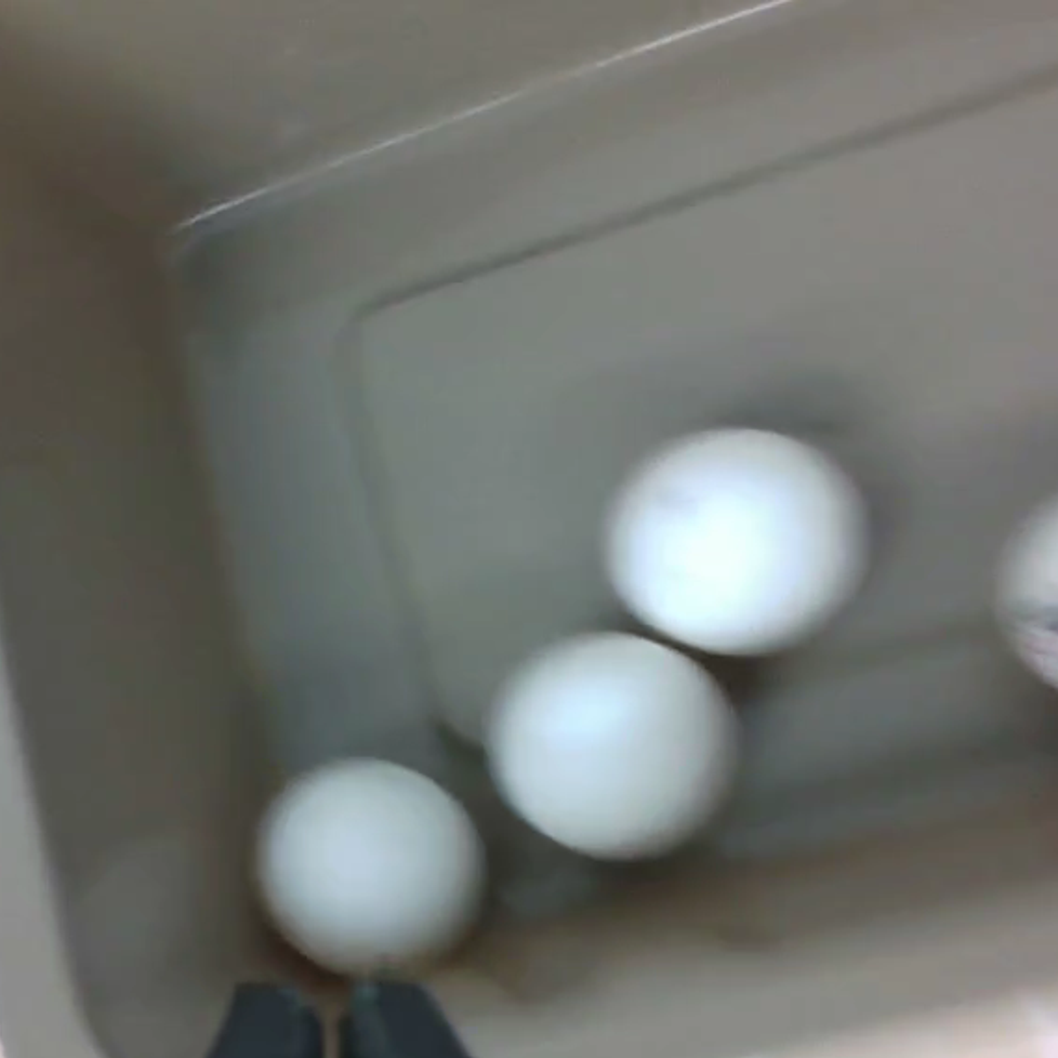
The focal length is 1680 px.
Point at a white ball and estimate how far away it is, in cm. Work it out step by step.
Pixel: (610, 713)
Endpoints: (503, 690), (721, 799)
Size in the image = sqrt((721 - 503)^2 + (799 - 690)^2) = 244 px
Real size: about 4.4 cm
Depth = focal length * real size / size in the image = 1680 * 4.4 / 244 = 30.3 cm
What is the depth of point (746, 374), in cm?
33.4
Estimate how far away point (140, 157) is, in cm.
34.5
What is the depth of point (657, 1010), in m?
0.235
